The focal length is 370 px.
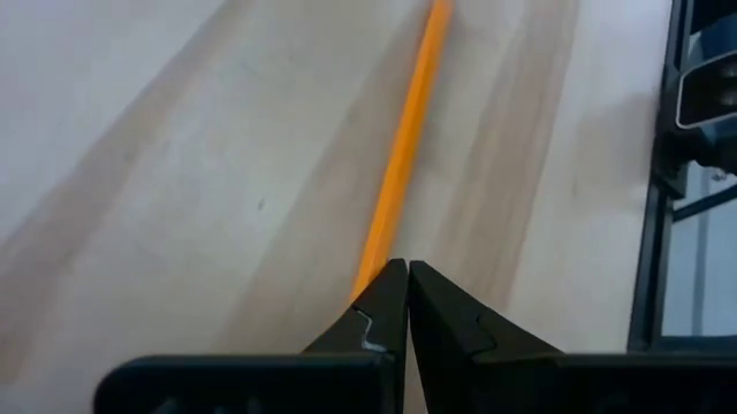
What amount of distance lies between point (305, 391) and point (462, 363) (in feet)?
0.106

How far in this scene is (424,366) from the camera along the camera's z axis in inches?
3.30

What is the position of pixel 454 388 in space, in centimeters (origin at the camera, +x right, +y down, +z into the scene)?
(1.4, 3.0, 6.4)

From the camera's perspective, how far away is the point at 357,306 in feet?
0.246

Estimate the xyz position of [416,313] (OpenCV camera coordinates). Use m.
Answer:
(0.011, 0.024, 0.088)

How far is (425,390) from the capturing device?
84mm

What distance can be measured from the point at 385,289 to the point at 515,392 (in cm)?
4.4

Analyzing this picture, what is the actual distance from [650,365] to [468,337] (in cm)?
3.0

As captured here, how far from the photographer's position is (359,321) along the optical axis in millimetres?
68

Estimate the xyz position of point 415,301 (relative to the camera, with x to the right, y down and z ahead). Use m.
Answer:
(0.010, 0.022, 0.088)

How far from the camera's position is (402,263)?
10.1 centimetres

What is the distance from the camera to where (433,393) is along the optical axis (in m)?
0.077

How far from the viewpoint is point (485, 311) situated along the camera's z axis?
0.237 feet

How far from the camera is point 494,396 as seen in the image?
0.048 meters

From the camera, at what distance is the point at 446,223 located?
0.136 meters

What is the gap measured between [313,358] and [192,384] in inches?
0.46
